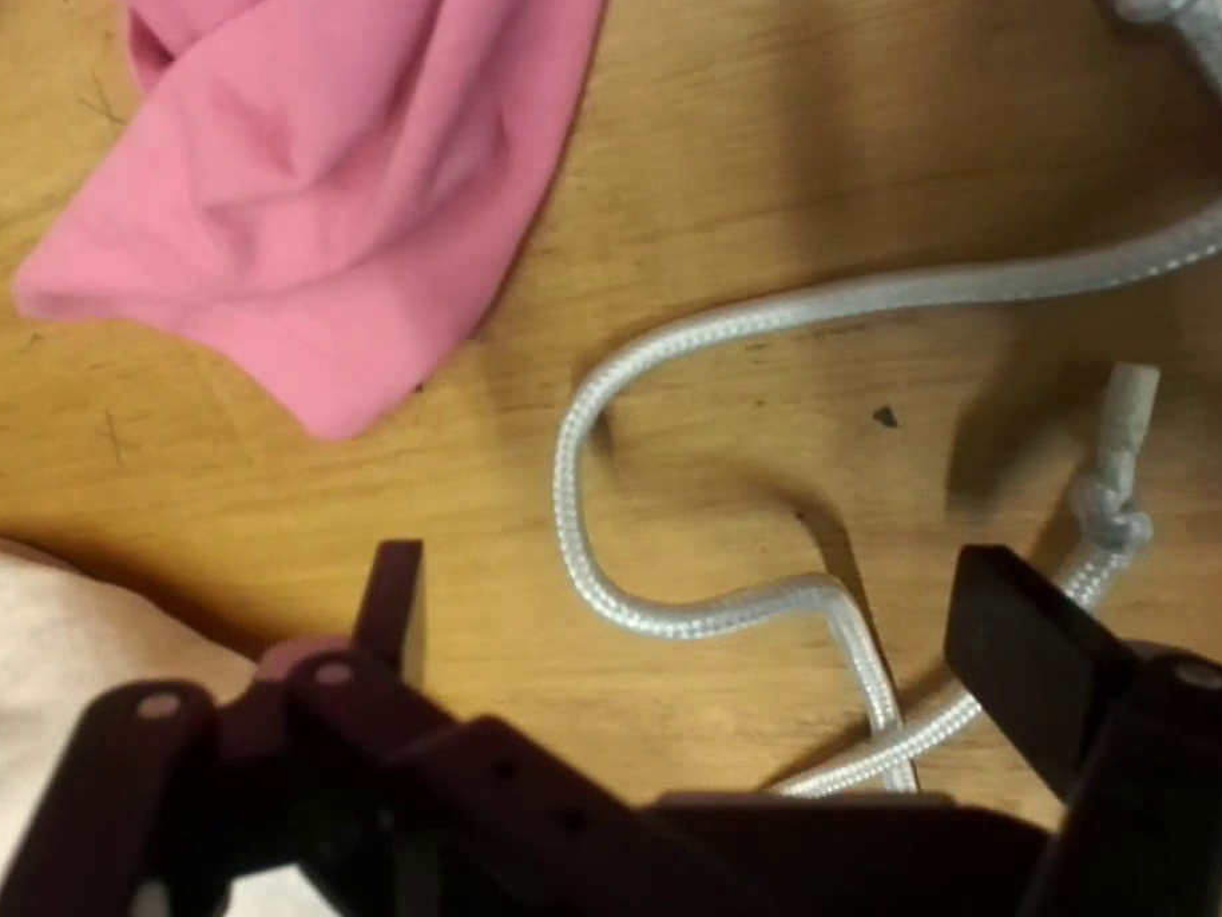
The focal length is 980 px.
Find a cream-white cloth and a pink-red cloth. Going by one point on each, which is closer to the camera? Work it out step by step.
Cream-white cloth: pixel (7, 691), depth ≈ 25.2 cm
Pink-red cloth: pixel (340, 183), depth ≈ 15.8 cm
Compare the depths: 15.8 < 25.2
Closer to the camera: pink-red cloth
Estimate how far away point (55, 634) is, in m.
0.25
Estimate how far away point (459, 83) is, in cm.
14.4
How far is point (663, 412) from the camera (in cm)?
19.2
